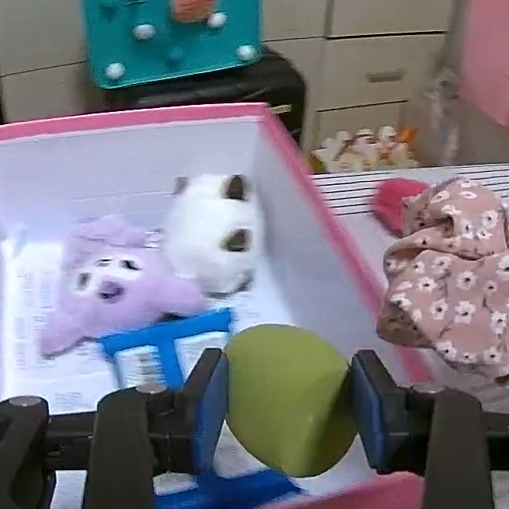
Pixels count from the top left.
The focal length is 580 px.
A grasp on the white plush at 214,216 requires a jaw opening of about 65 mm.
The distance from the camera to the white plush at 214,216 is 375 mm.
The distance from the green sponge at 292,420 to the white plush at 214,216 is 246 mm.
